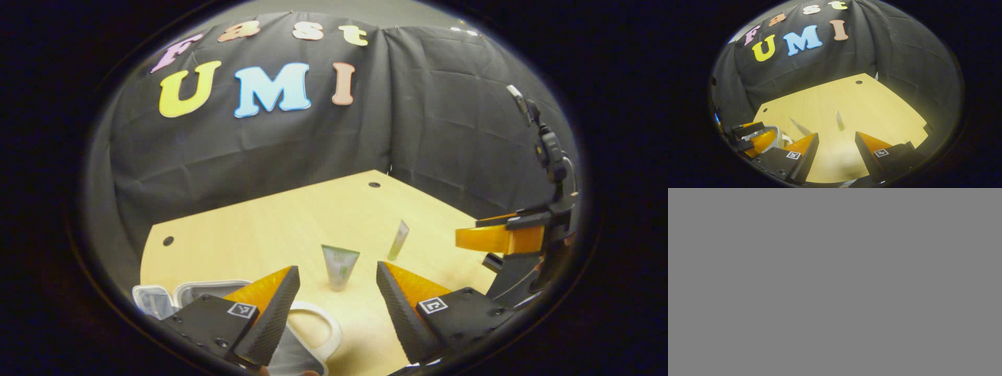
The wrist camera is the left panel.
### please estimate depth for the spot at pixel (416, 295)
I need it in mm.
about 69 mm

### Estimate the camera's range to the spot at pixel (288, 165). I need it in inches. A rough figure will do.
about 30 in

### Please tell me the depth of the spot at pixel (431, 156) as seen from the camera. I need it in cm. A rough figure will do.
about 79 cm

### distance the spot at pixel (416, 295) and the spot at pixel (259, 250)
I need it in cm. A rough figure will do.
about 39 cm

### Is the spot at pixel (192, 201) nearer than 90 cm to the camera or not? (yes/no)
yes

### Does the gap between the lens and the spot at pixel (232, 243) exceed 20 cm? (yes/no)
yes

